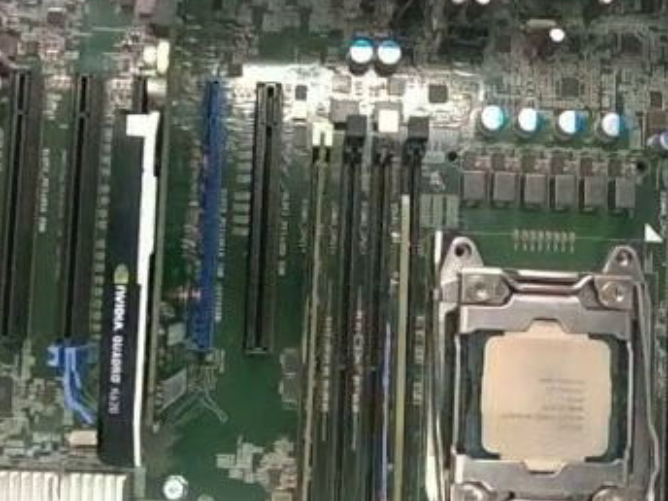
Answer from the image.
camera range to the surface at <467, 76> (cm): 26.6
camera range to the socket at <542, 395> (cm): 25.3
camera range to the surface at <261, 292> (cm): 25.7
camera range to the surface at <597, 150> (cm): 26.5
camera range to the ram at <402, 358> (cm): 24.6
